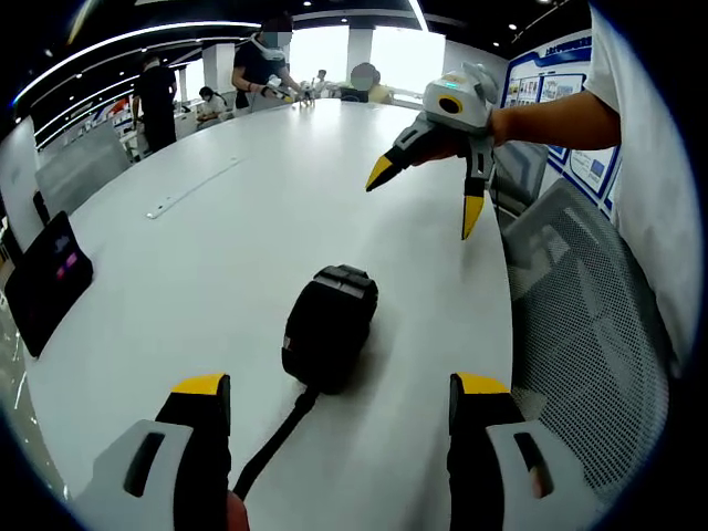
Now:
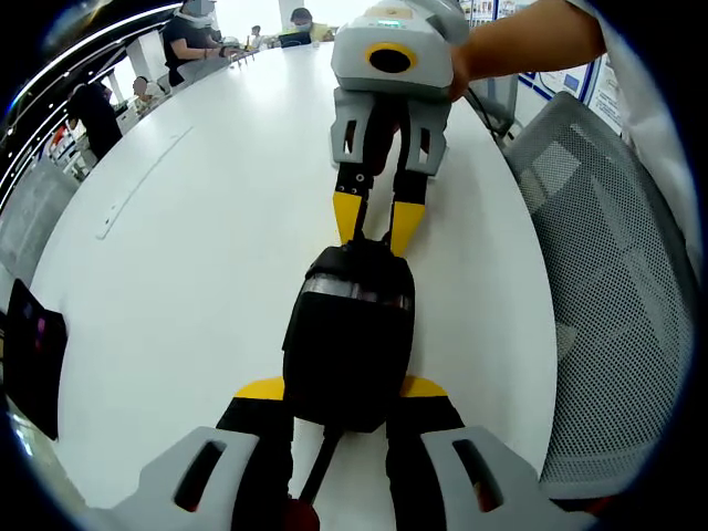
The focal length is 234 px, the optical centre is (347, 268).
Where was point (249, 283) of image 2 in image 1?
[274, 285]
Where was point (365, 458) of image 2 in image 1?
[323, 431]
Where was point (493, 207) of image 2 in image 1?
[478, 271]
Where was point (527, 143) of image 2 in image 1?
[527, 222]
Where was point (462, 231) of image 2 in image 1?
[445, 285]
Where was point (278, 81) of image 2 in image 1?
[331, 134]
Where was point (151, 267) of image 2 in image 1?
[196, 253]
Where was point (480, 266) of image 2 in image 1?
[453, 312]
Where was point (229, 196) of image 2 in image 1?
[274, 221]
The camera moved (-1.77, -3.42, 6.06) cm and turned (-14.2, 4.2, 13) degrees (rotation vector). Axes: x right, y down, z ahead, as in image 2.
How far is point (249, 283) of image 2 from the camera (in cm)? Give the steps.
Match in image 1: (274, 285)
Lens distortion: small
Corrected for the turn = (274, 285) rotated by (14.2, -4.2, -13) degrees = (254, 245)
Shift in y = 245 − 283 = -38 px
Pixels from centre = 245 − 268 = -23 px
Depth = (focal length × move down − pixels from centre × move ahead) / shift = (234 × (-3.42) − (-23) × 6.06) / (-38) = (-800.28 − (-139.38)) / (-38) = -660.9 / (-38) = 17.4 cm
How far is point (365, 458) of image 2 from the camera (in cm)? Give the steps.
Match in image 1: (323, 431)
Lens distortion: too large to triangulate
Depth by eye ≈ 11.4 cm
